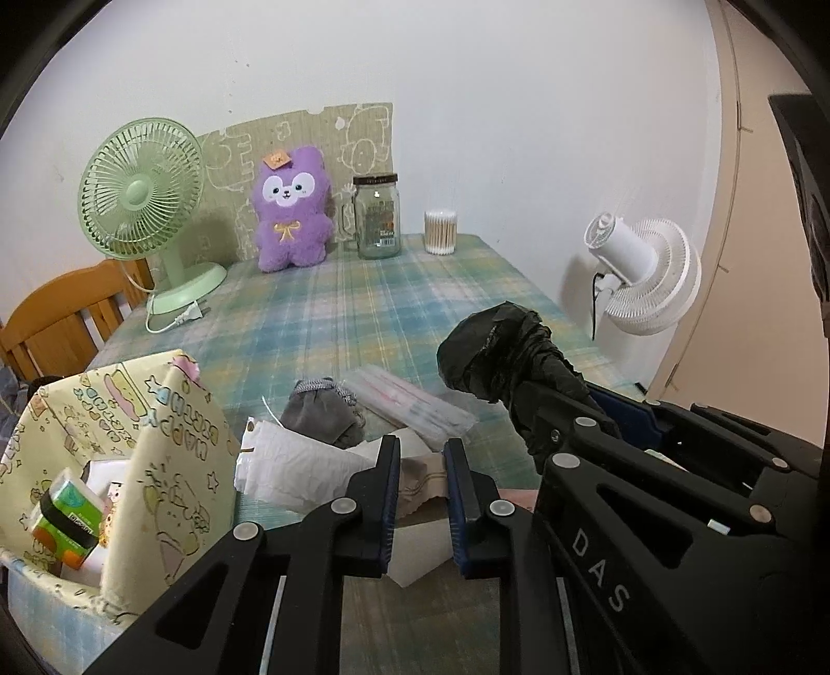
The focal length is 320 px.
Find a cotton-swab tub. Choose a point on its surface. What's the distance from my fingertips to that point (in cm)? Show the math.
Where the fingertips would meet: at (417, 446), depth ≈ 13.1 cm
Cotton-swab tub: at (441, 231), depth ≈ 50.3 cm
Forward = object depth − fingertip depth = 50.3 − 13.1 = 37.2 cm
Right of the fingertips ≈ 3.9 cm
Down from the fingertips ≈ -25.5 cm
Distance = √(forward² + right² + down²) = √(37.2² + 3.9² + (-25.5)²) = 45.3 cm
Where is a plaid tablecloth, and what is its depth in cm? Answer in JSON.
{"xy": [363, 301], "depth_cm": 39.3}
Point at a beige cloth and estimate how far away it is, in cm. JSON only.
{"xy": [423, 475], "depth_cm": 11.0}
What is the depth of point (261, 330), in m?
0.347
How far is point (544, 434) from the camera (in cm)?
11.1
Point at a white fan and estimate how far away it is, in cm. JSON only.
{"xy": [644, 275], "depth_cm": 53.7}
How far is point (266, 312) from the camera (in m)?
0.379
